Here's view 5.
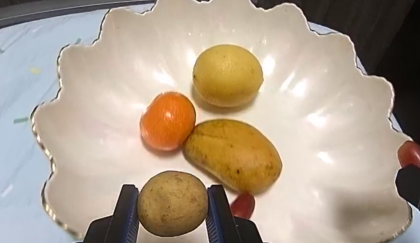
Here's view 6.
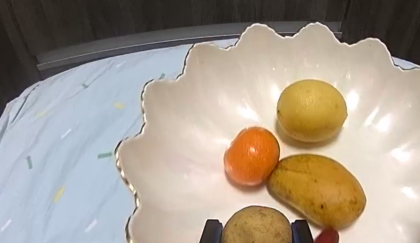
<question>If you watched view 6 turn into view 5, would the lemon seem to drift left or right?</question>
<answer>left</answer>
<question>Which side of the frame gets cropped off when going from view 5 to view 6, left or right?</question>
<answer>right</answer>
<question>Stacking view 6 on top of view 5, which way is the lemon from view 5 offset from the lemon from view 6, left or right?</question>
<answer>left</answer>
